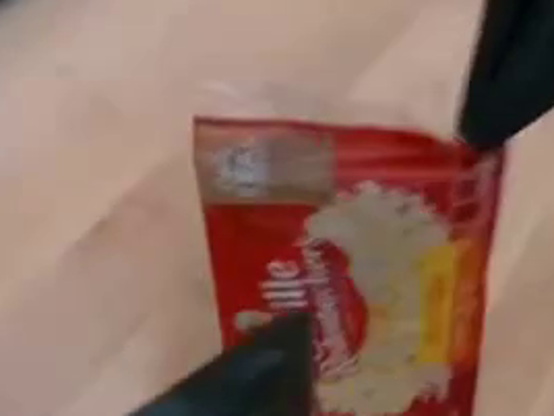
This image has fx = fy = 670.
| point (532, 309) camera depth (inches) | 14.4 |
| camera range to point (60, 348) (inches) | 11.8 |
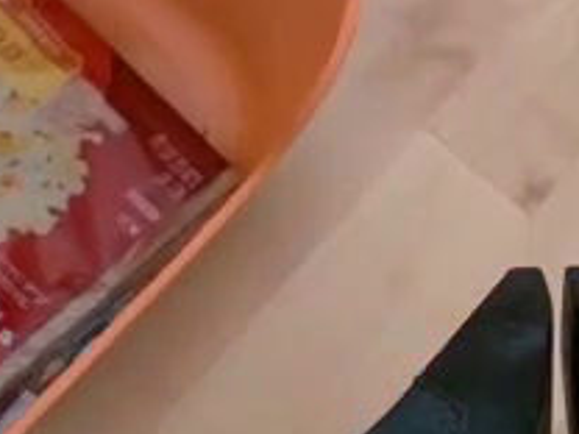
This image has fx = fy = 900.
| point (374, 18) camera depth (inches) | 11.8 |
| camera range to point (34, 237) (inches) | 10.2 |
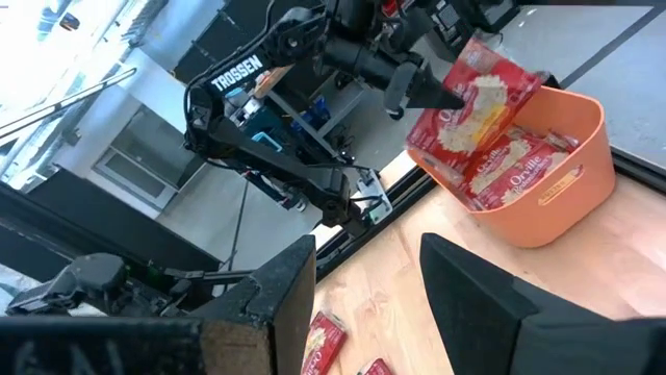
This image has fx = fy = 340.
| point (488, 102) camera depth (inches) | 17.5 |
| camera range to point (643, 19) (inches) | 62.2 |
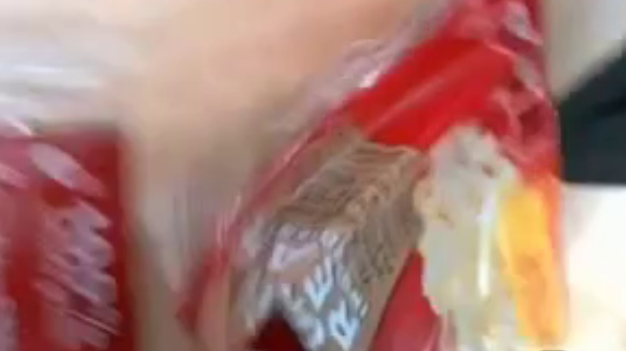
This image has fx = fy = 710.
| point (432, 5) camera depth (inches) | 5.6 |
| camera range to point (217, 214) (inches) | 4.4 |
